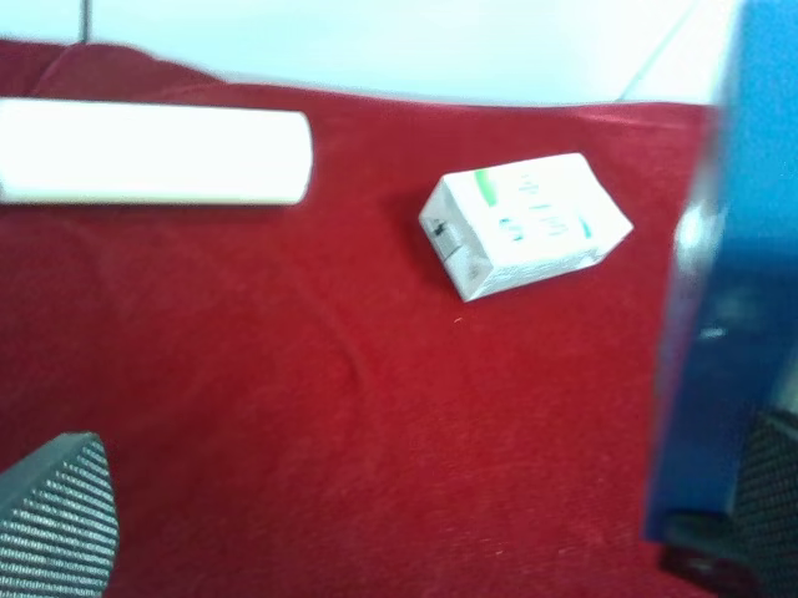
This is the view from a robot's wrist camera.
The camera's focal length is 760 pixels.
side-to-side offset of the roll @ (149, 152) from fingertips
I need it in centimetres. Should be 12.5 cm to the left.
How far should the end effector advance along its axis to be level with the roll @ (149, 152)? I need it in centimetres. Estimated 27.6 cm.
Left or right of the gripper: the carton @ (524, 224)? Easy: right.
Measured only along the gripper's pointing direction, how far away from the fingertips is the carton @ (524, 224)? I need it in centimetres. The carton @ (524, 224): 31.8 cm.
